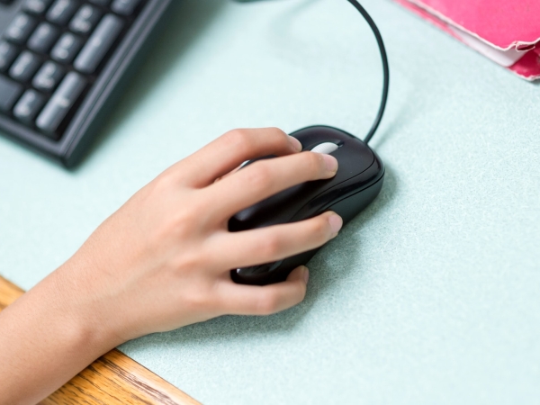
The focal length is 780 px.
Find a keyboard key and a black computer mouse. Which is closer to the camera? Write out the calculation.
Keyboard key: pixel (61, 103), depth ≈ 43.0 cm
Black computer mouse: pixel (314, 198), depth ≈ 37.3 cm
Compare the depths: 37.3 < 43.0
Closer: black computer mouse
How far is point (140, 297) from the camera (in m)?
0.373
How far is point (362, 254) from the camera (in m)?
0.385
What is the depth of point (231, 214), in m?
0.360
